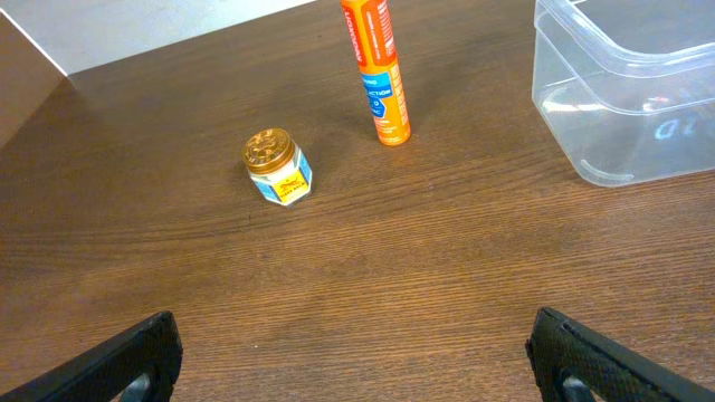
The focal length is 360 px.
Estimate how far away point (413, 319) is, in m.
0.212
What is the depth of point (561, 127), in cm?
25.5
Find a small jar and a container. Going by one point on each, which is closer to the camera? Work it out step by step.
Small jar: pixel (274, 158), depth ≈ 26.1 cm
Container: pixel (365, 24), depth ≈ 22.6 cm
Comparison: 22.6 < 26.1
Answer: container
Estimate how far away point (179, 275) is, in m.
0.279
